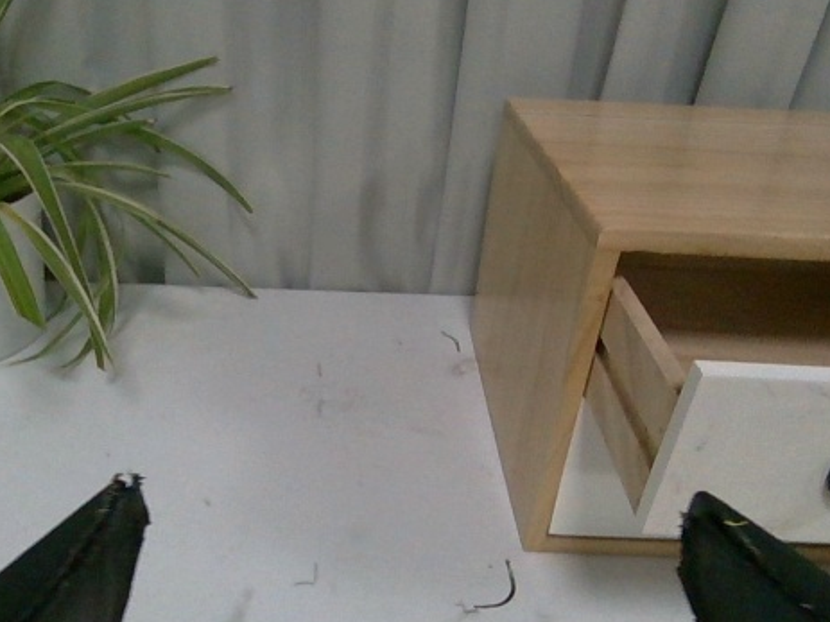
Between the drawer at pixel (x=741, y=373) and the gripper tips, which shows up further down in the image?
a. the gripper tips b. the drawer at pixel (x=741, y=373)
a
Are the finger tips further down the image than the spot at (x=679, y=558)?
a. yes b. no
b
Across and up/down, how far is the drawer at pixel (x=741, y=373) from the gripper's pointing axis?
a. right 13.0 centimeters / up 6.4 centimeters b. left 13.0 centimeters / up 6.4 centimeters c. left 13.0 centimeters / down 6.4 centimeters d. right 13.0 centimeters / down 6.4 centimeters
d
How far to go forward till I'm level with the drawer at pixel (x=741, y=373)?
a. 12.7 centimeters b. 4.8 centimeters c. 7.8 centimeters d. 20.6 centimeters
a
